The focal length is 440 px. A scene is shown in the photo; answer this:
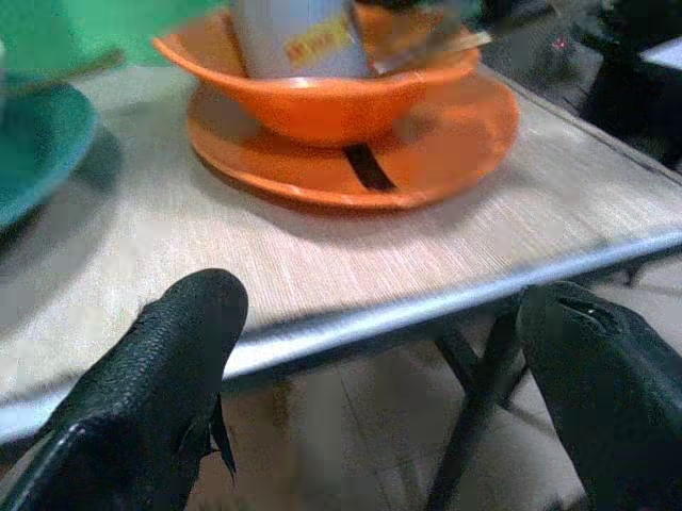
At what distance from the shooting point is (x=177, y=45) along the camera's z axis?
0.736 ft

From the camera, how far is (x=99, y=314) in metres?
0.17

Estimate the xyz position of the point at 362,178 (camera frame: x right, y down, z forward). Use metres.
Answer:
(0.009, -0.041, 0.226)

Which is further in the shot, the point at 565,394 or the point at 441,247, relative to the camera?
the point at 441,247

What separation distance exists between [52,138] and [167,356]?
218 mm

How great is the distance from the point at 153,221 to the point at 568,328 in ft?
0.61

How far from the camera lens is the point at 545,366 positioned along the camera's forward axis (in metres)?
0.09

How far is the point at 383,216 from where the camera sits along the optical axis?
21.0cm

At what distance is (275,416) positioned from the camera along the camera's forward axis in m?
0.81

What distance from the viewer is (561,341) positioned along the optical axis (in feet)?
0.27

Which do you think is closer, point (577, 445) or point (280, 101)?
point (577, 445)

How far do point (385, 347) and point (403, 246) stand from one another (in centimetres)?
4.7

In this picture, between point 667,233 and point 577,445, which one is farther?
point 667,233

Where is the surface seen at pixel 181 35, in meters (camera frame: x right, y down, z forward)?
(-0.091, -0.123, 0.239)

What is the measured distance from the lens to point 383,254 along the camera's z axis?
19.2 centimetres

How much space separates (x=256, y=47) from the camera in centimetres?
24.1

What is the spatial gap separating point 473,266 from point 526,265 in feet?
0.08

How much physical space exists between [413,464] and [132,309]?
70.5cm

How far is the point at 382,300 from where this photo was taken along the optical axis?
0.17m

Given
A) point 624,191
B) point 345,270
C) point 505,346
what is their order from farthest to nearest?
point 505,346 → point 624,191 → point 345,270

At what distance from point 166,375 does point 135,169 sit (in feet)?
0.69

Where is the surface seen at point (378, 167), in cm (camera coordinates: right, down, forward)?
(1.8, -4.8, 23.6)

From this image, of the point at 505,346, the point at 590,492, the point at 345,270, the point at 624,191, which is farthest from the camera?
the point at 505,346
